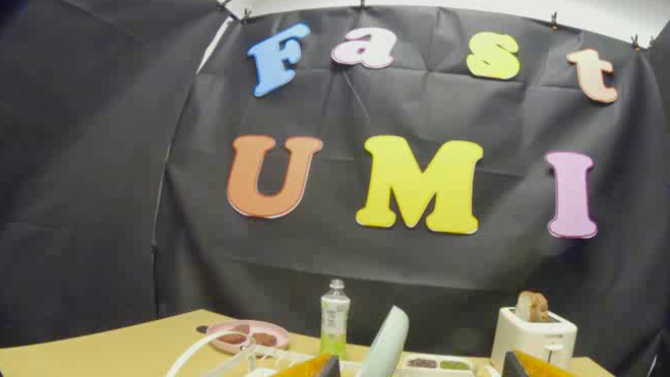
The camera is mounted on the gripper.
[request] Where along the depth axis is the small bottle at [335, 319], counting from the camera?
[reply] Its depth is about 62.6 cm.
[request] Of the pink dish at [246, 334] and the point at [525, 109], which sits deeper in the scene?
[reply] The point at [525, 109] lies farther out.
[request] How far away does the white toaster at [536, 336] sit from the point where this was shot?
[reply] Somewhere near 44.5 cm.
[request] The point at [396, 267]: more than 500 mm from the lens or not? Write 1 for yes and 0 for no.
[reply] 1
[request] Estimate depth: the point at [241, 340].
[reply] 67.0 cm, roughly.
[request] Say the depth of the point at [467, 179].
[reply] 90.2 cm from the camera.
